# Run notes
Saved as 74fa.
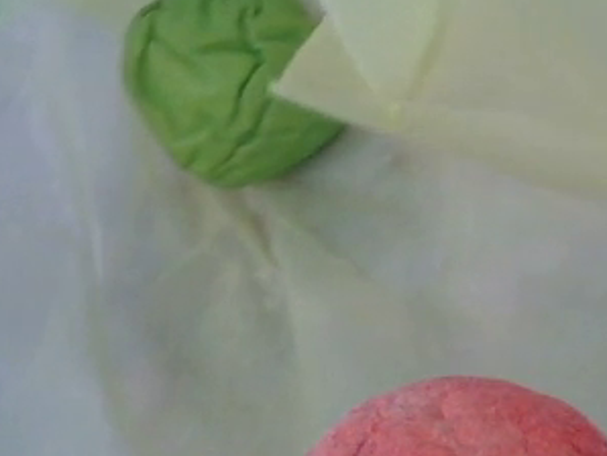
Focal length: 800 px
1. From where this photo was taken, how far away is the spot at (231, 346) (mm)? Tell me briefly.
Maybe 280 millimetres.
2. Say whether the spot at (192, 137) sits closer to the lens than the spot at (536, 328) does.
no
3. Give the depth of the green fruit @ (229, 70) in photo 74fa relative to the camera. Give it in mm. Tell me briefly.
Roughly 246 millimetres.
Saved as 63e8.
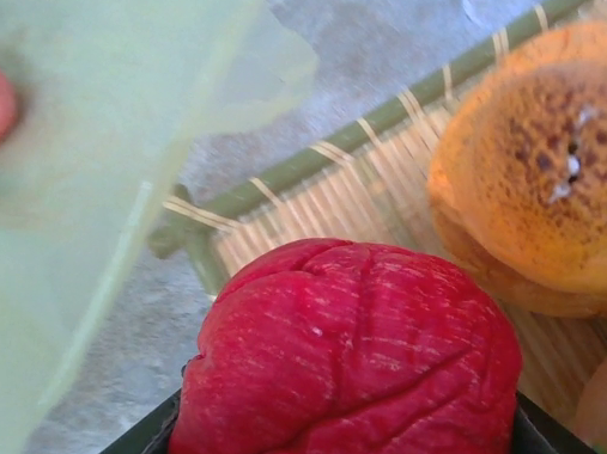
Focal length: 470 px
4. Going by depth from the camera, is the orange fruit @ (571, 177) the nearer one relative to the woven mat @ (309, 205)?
yes
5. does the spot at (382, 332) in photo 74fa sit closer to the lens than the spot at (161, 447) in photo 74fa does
yes
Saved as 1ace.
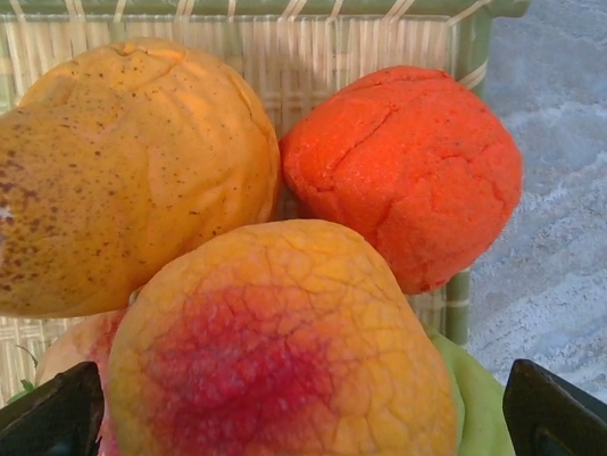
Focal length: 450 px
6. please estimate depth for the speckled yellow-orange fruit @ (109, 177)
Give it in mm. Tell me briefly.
Roughly 73 millimetres.
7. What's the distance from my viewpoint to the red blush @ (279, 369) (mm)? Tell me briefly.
Close to 70 millimetres.
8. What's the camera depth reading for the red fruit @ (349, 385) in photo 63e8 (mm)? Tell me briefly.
Depth: 71 millimetres.
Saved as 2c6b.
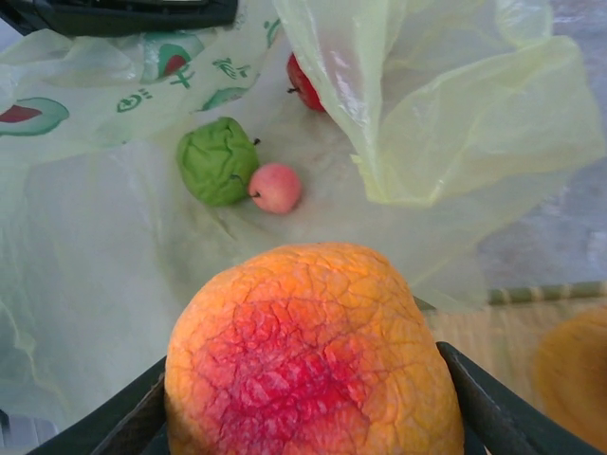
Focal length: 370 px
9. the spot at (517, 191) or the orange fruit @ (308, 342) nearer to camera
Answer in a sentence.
The nearer one is the orange fruit @ (308, 342).
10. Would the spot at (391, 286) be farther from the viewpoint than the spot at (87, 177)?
no
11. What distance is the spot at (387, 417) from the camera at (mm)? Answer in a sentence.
That's 62 millimetres.
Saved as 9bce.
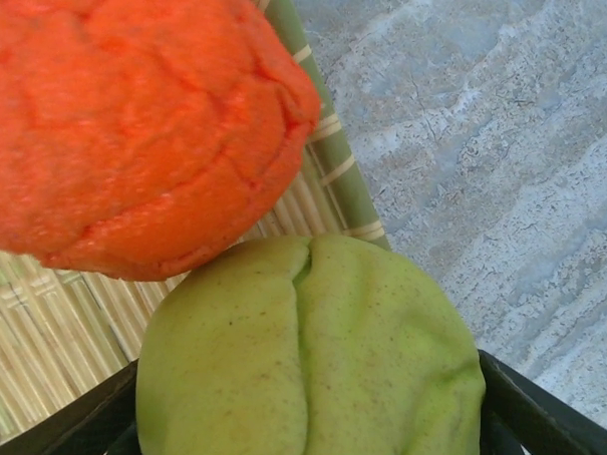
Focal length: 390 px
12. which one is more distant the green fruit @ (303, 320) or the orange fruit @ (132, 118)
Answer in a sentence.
The green fruit is more distant.
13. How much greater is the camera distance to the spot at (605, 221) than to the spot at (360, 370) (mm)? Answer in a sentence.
I'd say 65 millimetres.
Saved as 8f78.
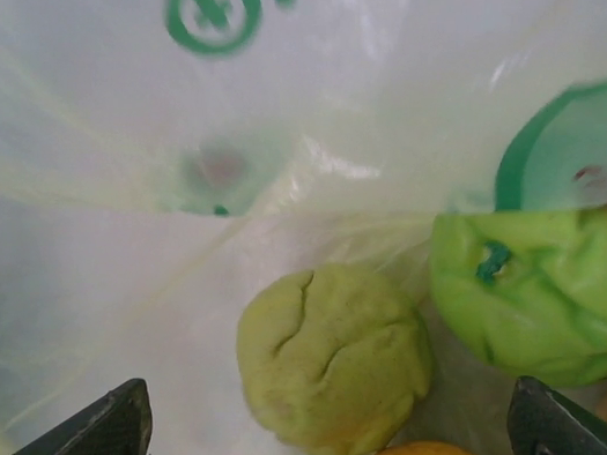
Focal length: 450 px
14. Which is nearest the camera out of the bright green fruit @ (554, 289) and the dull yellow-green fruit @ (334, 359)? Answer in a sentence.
That would be the bright green fruit.
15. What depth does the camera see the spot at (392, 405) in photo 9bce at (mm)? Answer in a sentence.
Its depth is about 63 millimetres.
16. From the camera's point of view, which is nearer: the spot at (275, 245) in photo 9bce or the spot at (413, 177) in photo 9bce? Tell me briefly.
The spot at (275, 245) in photo 9bce.
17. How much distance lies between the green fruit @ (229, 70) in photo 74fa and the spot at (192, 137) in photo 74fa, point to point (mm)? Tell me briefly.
~26 millimetres
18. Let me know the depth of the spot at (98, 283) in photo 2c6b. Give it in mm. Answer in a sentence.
It's about 355 millimetres away.
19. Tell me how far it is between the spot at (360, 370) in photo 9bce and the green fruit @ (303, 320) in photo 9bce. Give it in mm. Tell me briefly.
About 13 millimetres, straight-line.
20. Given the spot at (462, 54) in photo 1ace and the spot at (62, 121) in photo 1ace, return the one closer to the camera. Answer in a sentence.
The spot at (62, 121) in photo 1ace is nearer the lens.
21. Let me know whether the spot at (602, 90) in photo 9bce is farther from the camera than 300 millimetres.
no
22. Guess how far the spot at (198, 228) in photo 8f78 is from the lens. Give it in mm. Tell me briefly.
268 millimetres, roughly.
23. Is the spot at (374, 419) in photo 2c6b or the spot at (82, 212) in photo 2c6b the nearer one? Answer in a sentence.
The nearer one is the spot at (374, 419) in photo 2c6b.
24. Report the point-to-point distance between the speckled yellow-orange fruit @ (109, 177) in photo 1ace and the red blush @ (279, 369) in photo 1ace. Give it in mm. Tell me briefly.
Somewhere around 42 millimetres.
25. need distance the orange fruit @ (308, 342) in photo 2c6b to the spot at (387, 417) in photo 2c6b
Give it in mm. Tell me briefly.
Just about 18 millimetres.
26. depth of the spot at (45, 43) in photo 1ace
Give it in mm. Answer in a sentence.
The depth is 128 millimetres.
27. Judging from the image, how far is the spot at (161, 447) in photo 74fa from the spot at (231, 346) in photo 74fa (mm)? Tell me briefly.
~41 millimetres
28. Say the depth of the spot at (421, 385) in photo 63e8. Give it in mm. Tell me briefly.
Somewhere near 71 millimetres.
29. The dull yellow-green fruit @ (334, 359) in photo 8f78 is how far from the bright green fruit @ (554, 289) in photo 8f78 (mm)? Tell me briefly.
Roughly 64 millimetres.
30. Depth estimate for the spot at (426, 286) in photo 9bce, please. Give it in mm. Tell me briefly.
About 81 millimetres.
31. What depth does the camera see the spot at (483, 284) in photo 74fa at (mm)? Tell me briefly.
Close to 229 millimetres.
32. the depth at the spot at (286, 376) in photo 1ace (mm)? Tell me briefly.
70 millimetres.
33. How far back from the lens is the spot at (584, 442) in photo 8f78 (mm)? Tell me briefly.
Around 65 millimetres.
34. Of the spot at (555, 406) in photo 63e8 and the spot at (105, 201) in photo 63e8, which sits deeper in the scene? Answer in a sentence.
The spot at (105, 201) in photo 63e8 lies farther out.
